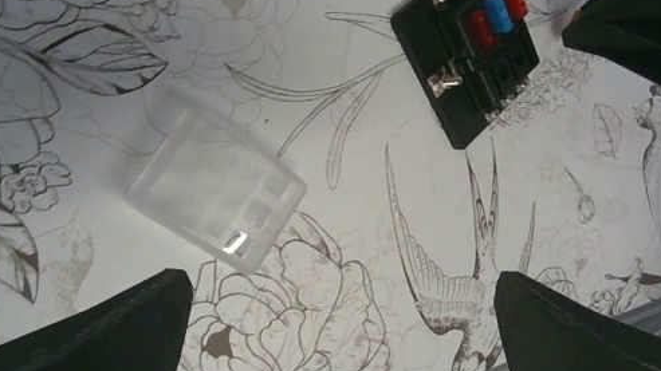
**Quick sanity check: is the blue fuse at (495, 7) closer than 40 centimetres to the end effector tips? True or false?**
True.

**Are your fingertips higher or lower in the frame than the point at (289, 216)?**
Lower.

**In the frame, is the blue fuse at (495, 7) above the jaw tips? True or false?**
True.

